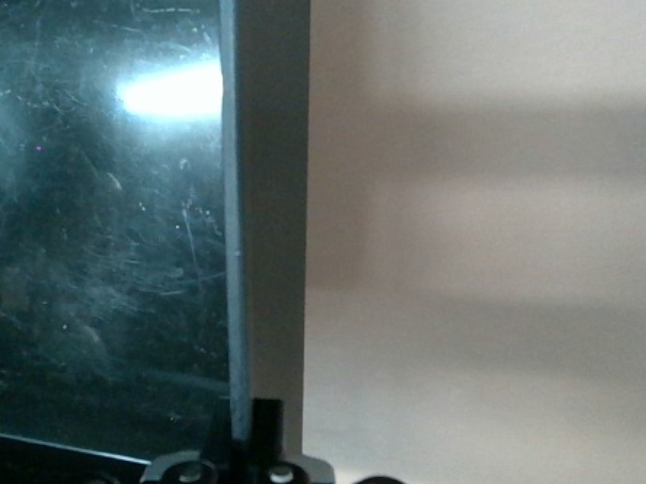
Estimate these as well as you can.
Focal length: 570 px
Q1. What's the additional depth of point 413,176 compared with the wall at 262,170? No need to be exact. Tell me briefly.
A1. 11 cm farther.

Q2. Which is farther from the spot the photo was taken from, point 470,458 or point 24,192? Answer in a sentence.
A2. The farther one is point 470,458.

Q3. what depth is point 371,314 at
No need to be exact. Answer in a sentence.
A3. The depth is 27 cm.

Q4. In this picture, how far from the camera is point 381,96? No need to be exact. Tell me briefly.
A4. Estimated at 23 cm.

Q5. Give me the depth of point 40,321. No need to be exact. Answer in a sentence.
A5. Its depth is about 26 cm.

